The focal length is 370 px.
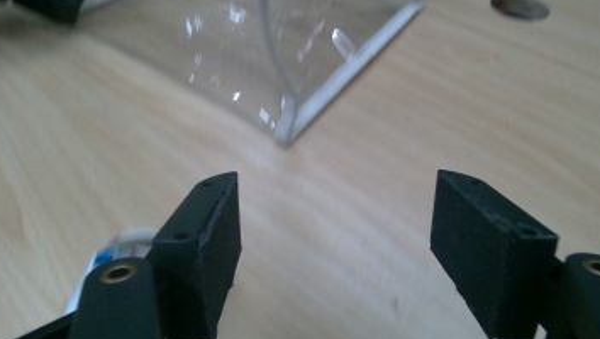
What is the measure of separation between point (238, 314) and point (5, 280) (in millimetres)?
111

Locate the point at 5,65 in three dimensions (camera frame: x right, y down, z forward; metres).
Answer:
(-0.220, -0.078, 0.279)

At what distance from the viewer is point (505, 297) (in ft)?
0.23

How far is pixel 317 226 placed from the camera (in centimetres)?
18.6

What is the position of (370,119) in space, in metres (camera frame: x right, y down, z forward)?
(0.045, -0.032, 0.233)

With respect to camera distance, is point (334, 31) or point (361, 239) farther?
point (334, 31)

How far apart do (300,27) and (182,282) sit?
27.2 cm

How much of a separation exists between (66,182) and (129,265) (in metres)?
0.17

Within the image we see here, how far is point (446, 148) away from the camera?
217 millimetres

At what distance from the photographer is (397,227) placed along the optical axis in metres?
0.18

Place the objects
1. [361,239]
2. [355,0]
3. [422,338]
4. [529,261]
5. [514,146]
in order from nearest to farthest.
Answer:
[529,261] < [422,338] < [361,239] < [514,146] < [355,0]

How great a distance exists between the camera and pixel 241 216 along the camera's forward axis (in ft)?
0.62

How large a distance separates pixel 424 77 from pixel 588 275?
0.22m

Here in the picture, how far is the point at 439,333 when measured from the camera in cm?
15.2

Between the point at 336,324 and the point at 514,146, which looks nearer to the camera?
the point at 336,324

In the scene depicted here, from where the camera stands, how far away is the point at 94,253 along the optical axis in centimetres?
18.0

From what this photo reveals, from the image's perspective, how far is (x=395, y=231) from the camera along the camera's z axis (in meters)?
0.18
